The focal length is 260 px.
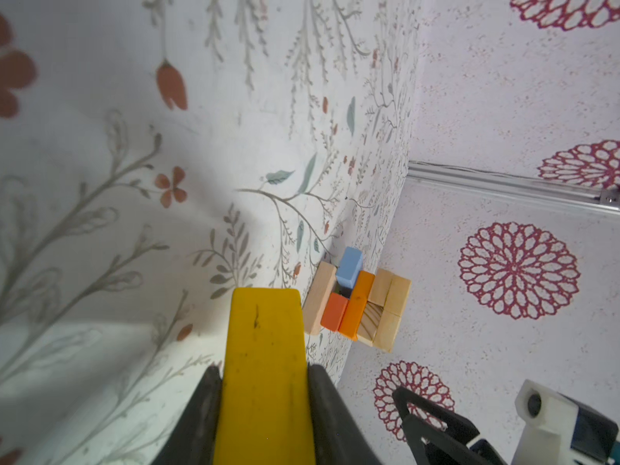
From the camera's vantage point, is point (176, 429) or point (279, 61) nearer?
point (176, 429)

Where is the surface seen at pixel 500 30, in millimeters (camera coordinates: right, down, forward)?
(257, -261, 407)

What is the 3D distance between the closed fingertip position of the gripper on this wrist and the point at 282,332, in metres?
0.017

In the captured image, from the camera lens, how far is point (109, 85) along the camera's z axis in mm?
53

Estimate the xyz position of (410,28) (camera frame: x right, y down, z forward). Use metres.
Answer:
(0.110, -0.215, 0.315)

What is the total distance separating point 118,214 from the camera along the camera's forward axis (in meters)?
0.062

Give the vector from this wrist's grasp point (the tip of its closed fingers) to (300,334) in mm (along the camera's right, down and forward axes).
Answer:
(12, -14, 6)

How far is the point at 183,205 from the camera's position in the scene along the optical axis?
0.267 ft

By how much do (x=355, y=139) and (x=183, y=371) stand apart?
207mm

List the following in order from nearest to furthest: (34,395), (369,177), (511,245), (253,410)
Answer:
(34,395), (253,410), (369,177), (511,245)

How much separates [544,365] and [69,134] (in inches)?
33.69

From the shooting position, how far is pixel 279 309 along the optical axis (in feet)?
0.340

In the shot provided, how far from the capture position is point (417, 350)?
2.313ft

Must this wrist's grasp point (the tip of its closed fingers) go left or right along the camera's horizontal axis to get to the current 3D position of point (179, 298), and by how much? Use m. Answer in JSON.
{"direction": "left", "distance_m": 0.032}

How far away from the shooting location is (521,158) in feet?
2.120

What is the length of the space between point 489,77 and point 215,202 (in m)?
0.550

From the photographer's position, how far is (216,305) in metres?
0.113

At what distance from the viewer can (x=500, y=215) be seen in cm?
73.0

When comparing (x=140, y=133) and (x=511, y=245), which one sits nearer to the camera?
(x=140, y=133)

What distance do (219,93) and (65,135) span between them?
0.160ft

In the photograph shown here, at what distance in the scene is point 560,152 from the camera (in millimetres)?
601

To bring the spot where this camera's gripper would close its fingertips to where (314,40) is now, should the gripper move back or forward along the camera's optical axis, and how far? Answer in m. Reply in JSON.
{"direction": "forward", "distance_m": 0.038}

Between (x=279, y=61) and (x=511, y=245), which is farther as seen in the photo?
(x=511, y=245)

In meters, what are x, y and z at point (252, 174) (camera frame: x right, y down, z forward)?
(-0.026, -0.024, 0.112)

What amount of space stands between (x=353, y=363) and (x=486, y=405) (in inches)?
11.15

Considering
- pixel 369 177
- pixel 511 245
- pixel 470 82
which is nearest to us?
pixel 369 177

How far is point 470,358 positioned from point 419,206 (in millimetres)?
362
